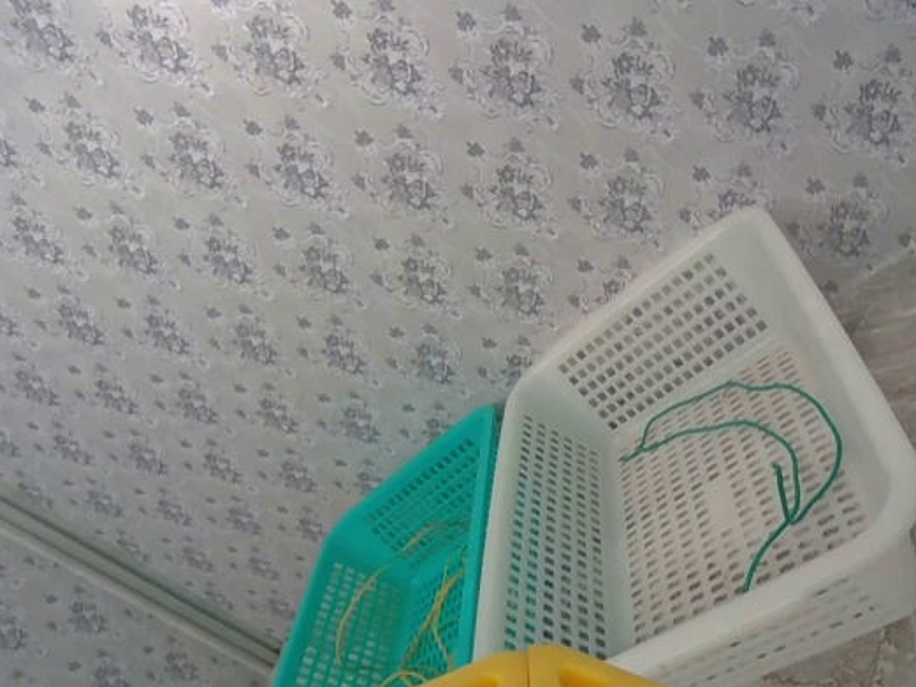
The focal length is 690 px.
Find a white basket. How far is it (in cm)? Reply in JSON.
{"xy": [614, 561], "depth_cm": 52.3}
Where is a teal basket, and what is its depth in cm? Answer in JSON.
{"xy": [415, 526], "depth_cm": 72.7}
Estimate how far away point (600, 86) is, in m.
0.490
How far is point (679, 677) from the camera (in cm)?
35.7
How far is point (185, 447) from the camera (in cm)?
75.2
